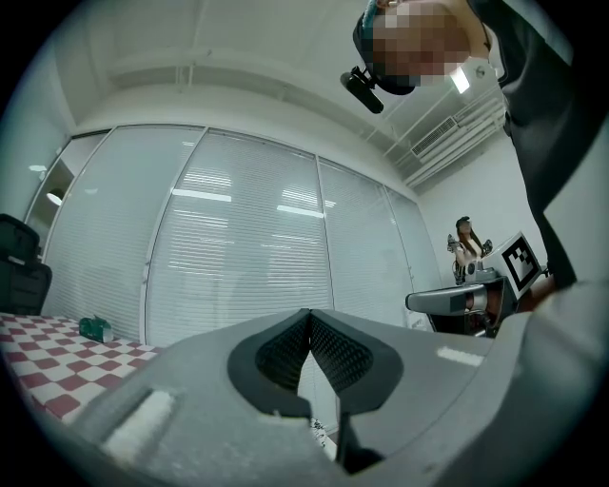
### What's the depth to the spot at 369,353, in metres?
Around 0.050 metres.

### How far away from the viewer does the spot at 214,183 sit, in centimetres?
Around 85.4 centimetres.

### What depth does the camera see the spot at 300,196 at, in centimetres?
Around 112.5 centimetres.

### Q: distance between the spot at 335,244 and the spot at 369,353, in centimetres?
Around 105.9 centimetres.

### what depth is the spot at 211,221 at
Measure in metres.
Around 0.769 metres.

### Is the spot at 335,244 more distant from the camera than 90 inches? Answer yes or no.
No.

